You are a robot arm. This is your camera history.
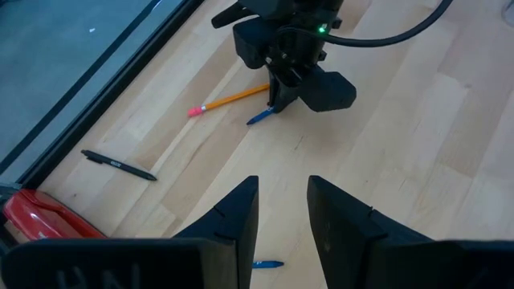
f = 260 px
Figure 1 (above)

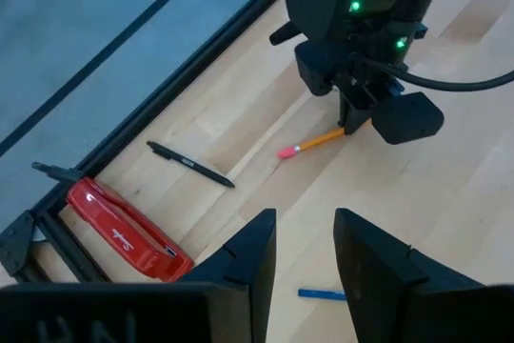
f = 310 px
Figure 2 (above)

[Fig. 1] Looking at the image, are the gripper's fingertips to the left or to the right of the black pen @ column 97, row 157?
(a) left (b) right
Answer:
(b) right
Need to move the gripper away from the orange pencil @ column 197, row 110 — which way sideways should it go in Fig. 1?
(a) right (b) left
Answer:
(a) right
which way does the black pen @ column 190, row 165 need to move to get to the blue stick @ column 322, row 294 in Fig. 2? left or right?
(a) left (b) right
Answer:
(b) right
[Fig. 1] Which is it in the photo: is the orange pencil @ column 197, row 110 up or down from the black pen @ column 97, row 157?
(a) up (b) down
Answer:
(a) up
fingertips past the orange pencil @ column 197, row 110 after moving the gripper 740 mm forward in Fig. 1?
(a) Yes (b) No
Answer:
(a) Yes
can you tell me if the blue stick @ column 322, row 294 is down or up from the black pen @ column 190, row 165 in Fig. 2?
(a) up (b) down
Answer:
(b) down
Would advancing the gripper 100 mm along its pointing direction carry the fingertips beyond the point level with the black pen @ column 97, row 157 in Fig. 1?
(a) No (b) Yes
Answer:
(a) No
